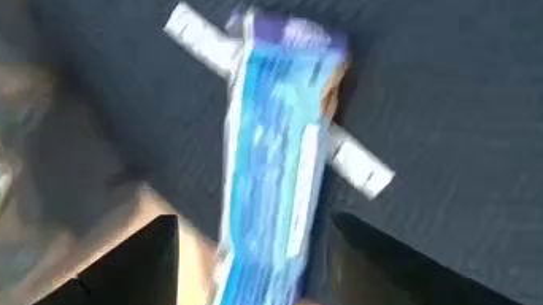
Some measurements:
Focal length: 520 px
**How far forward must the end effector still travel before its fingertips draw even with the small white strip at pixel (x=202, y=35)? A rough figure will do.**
Around 10 centimetres to go.

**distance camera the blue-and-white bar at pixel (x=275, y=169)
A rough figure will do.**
17 centimetres.

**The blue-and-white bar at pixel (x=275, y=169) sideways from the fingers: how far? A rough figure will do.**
It comes to 1 centimetre to the right.

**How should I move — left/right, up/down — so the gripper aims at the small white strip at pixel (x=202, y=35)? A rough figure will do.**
1 centimetre to the left and 3 centimetres up, then it's aligned.

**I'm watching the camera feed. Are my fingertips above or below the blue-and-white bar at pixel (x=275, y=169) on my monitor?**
In the photo, the fingertips are below the blue-and-white bar at pixel (x=275, y=169).

